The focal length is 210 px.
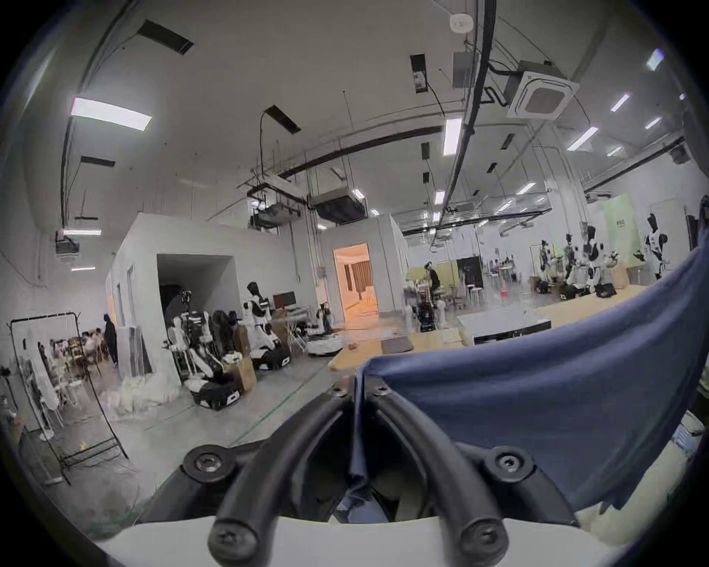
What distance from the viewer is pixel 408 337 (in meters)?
1.737

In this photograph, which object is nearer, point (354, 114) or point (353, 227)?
point (354, 114)

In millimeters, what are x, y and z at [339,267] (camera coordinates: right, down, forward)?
(-495, -523, 6747)

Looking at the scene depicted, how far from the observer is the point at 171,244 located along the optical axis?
2867 millimetres

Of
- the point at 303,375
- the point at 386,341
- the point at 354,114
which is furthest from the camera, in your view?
the point at 354,114

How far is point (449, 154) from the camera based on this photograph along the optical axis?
333.3cm

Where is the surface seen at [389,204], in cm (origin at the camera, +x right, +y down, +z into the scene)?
(156.6, -362.6, 904.5)

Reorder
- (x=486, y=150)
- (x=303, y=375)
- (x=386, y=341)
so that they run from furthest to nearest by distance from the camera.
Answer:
(x=486, y=150) > (x=303, y=375) > (x=386, y=341)

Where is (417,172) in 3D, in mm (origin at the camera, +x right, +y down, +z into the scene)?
(2472, -4412, 7346)

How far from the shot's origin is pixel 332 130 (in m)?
4.437

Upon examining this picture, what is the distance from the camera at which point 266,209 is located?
4.952 metres

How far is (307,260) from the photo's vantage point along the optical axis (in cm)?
606.9

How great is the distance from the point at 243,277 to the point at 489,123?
7963mm

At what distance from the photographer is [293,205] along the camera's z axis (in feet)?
18.853

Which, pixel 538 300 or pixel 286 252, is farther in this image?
pixel 286 252

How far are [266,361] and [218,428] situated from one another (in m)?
1.621

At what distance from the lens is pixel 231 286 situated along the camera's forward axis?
171.41 inches

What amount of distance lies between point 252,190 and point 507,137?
784.2cm

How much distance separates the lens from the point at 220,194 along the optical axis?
232.39 inches

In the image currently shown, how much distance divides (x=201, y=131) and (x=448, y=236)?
9.296m

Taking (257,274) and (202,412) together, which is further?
(257,274)

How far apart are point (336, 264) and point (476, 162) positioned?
684.8 centimetres

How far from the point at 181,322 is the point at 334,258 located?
4972 mm
